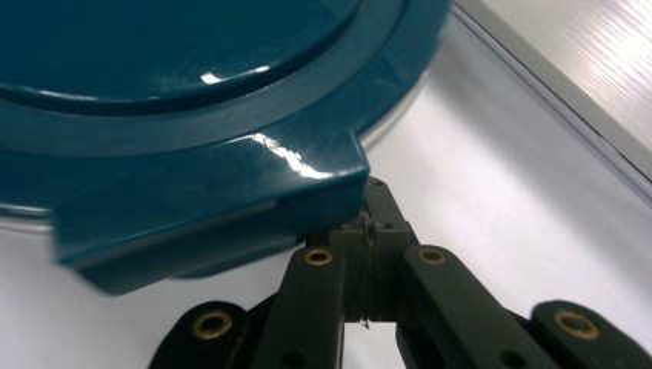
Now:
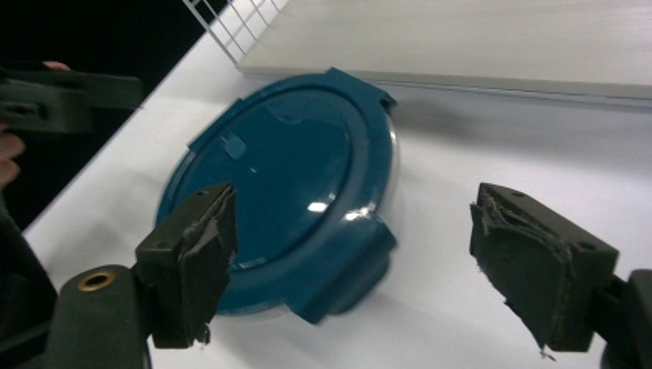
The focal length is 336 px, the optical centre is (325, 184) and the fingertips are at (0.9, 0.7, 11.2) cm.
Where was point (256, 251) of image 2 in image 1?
[49, 71]
